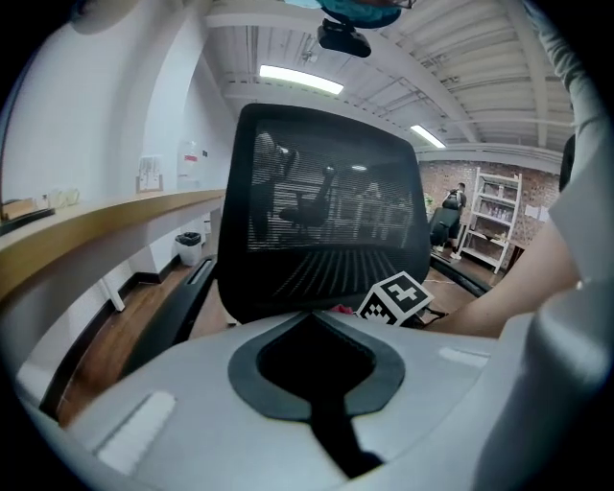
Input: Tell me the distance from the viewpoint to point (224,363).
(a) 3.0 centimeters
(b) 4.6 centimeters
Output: (b) 4.6 centimeters
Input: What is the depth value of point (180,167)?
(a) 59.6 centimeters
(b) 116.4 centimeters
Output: (b) 116.4 centimeters
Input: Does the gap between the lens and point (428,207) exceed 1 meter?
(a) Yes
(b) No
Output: (a) Yes
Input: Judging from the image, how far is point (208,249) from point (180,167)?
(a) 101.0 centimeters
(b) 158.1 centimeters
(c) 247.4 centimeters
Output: (a) 101.0 centimeters
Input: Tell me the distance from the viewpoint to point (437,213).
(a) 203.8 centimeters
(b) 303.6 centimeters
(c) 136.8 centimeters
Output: (a) 203.8 centimeters
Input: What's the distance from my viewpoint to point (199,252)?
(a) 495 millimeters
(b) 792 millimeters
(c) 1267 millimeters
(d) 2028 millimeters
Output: (c) 1267 millimeters
